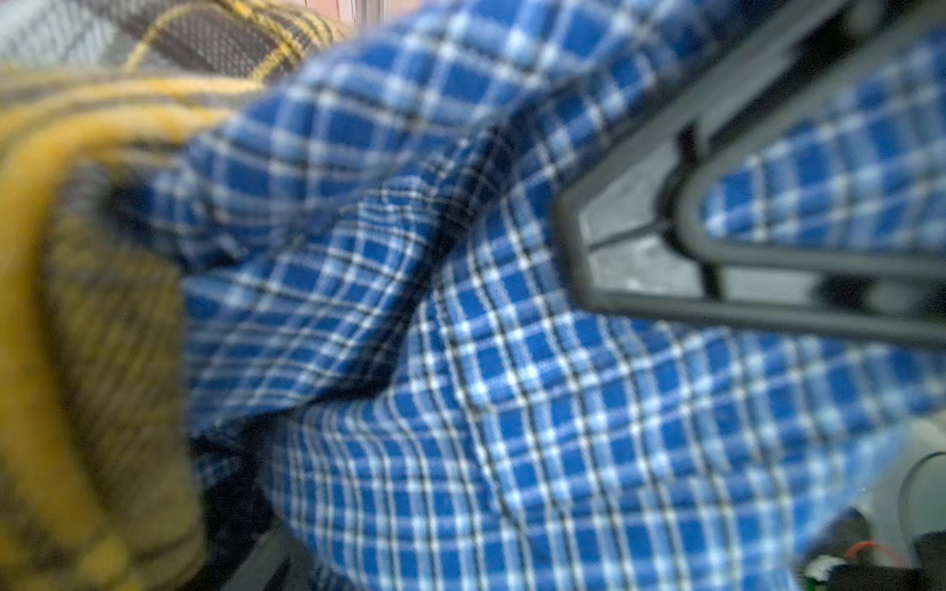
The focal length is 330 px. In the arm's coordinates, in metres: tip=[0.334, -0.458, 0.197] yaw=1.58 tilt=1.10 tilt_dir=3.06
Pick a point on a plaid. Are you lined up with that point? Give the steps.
Plaid: pixel (497, 440)
Going straight down, the gripper lands at: (461, 495)
Gap right in the picture ≈ -0.004 m
Gap up in the picture ≈ 0.001 m
Picture right, in the arm's axes = (cos(yaw), sin(yaw)) = (cos(1.58), sin(1.58)) = (-0.009, 1.000)
Picture up, in the arm's axes = (-sin(yaw), cos(yaw)) = (-1.000, -0.009)
Move = gap right * picture right + gap up * picture up = -0.004 * (-0.009, 1.000) + 0.001 * (-1.000, -0.009) = (-0.001, -0.004) m
Target = tip + move = (0.334, -0.458) + (-0.001, -0.004) = (0.333, -0.462) m
Distance to move = sqrt((-0.001)^2 + (-0.004)^2) = 0.004 m
Lined up (within 0.02 m)? 0.004 < 0.02, so yes
